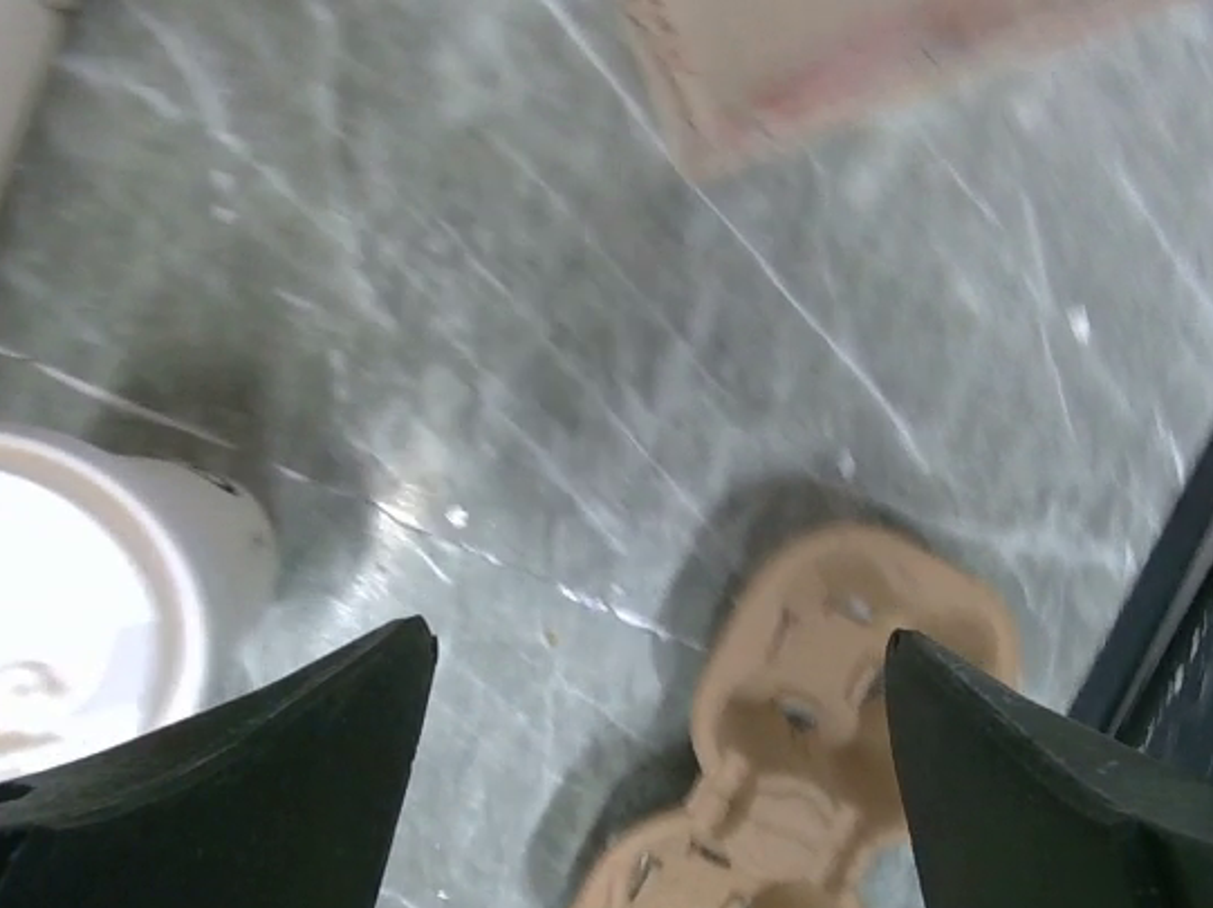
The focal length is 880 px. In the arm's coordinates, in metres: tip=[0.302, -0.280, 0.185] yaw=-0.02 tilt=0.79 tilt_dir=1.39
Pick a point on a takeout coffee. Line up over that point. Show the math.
Takeout coffee: at (77, 606)
Going straight down, the gripper lands at: (600, 541)
Gap right in the image ~ -0.116 m
Gap up in the image ~ 0.000 m
Image right, in the arm's axes = (cos(yaw), sin(yaw)) = (cos(-0.02), sin(-0.02)) = (1.000, -0.020)
Image up, in the arm's axes = (-sin(yaw), cos(yaw)) = (0.020, 1.000)
Move = gap right * image right + gap up * image up = -0.116 * (1.000, -0.020) + 0.000 * (0.020, 1.000) = (-0.116, 0.002) m
New position = tip + move = (0.302, -0.280) + (-0.116, 0.002) = (0.186, -0.278) m
Distance to move = sqrt((-0.116)**2 + 0.002**2) = 0.116 m
Lined up already (within 0.02 m)? 0.116 >= 0.02, so no
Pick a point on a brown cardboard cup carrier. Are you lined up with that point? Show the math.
Brown cardboard cup carrier: at (772, 830)
Going straight down, the gripper lands at: (600, 541)
Gap right in the image ~ 0.056 m
Gap up in the image ~ -0.095 m
Image right, in the arm's axes = (cos(yaw), sin(yaw)) = (cos(-0.02), sin(-0.02)) = (1.000, -0.020)
Image up, in the arm's axes = (-sin(yaw), cos(yaw)) = (0.020, 1.000)
Move = gap right * image right + gap up * image up = 0.056 * (1.000, -0.020) + (-0.095) * (0.020, 1.000) = (0.054, -0.096) m
New position = tip + move = (0.302, -0.280) + (0.054, -0.096) = (0.356, -0.376) m
Distance to move = sqrt(0.054**2 + (-0.096)**2) = 0.110 m
Lined up (within 0.02 m)? 0.110 >= 0.02, so no
